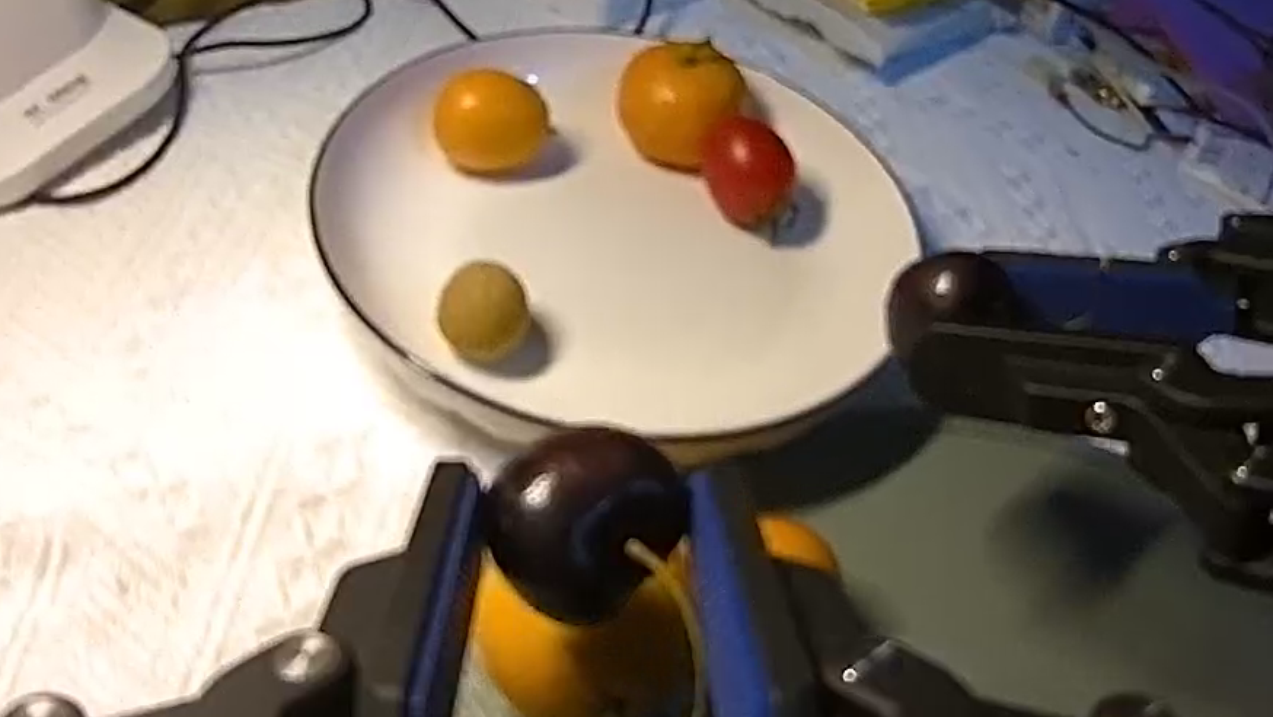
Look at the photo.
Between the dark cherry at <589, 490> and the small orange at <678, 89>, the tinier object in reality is the dark cherry.
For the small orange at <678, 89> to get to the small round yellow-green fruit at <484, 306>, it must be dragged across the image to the left.
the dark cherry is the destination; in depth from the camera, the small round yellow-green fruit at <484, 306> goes closer
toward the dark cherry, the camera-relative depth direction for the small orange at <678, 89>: closer
